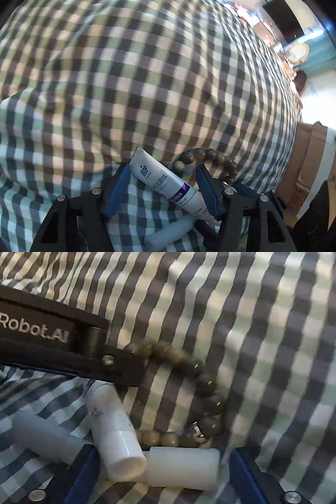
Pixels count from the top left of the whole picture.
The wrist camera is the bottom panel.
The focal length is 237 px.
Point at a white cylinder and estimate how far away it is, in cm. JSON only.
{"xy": [183, 468], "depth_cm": 10.8}
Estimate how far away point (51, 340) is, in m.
0.087
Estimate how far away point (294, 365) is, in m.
0.097
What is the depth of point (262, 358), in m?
0.105
